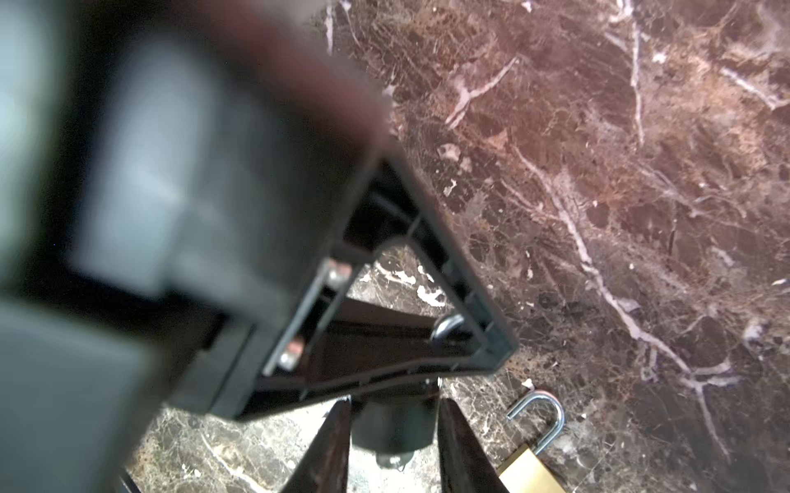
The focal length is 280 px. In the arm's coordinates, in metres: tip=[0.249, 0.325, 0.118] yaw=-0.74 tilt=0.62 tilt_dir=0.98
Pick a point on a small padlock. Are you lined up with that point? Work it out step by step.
Small padlock: pixel (525, 476)
Where the gripper would land if lowered vertically: (404, 353)
Gap right in the image: about 0.077 m
Gap up in the image: about -0.069 m
Image right, in the arm's axes = (cos(yaw), sin(yaw)) = (cos(-0.74), sin(-0.74)) = (0.738, -0.674)
Image up, in the arm's axes = (-sin(yaw), cos(yaw)) = (0.674, 0.738)
Move = gap right * image right + gap up * image up = 0.077 * (0.738, -0.674) + (-0.069) * (0.674, 0.738) = (0.010, -0.103) m
New position = tip + move = (0.249, 0.325) + (0.010, -0.103) = (0.259, 0.222) m
Distance to move = sqrt(0.010^2 + (-0.103)^2) = 0.103 m
Lined up (within 0.02 m)? 0.103 >= 0.02, so no
